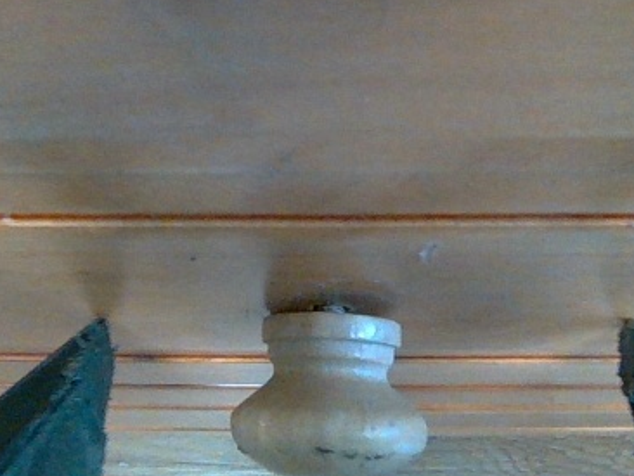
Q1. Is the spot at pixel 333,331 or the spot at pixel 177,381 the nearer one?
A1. The spot at pixel 333,331

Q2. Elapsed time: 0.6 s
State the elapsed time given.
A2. 0.6 s

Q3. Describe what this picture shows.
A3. The picture shows a close view of a pale, rounded knob on a light wooden surface crossed by horizontal lines, with dark gripper fingers at both sides.

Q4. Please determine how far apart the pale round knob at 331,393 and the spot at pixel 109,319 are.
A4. Around 36 millimeters

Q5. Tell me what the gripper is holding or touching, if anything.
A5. The gripper doesn't appear to be holding anything, as its dark fingers are apart at the left and right edges.

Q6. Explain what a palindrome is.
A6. A palindrome is a word or phrase that reads the same forwards and backwards, such as "level".

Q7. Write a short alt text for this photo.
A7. A pale, rounded wooden-looking knob against a light wooden surface with horizontal grooves, seen up close between two dark gripper fingers.

